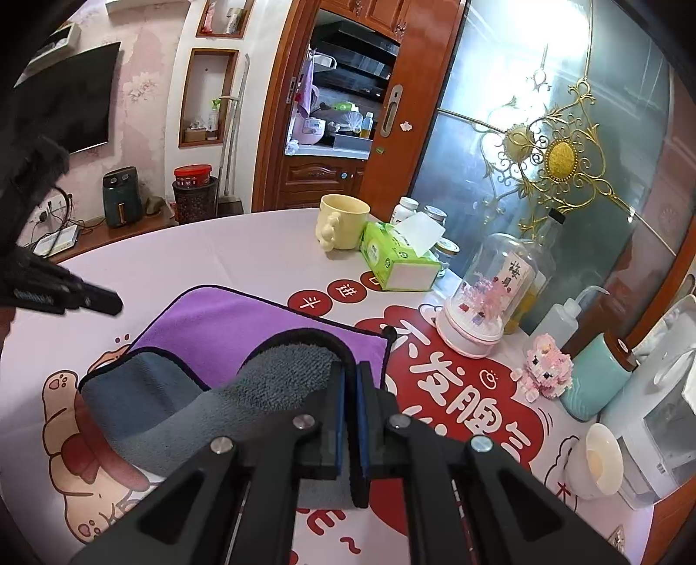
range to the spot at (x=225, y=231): 46.4 centimeters
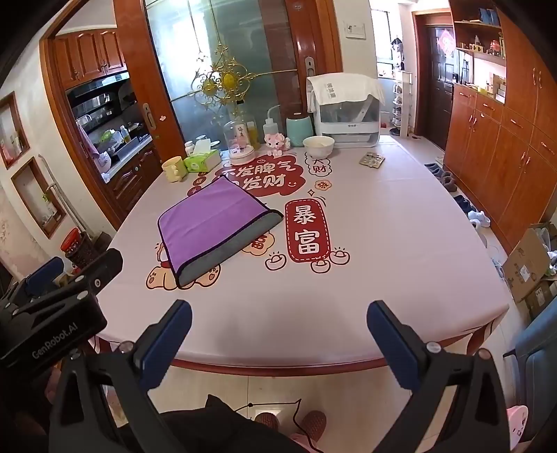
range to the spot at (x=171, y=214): 62.4 centimeters
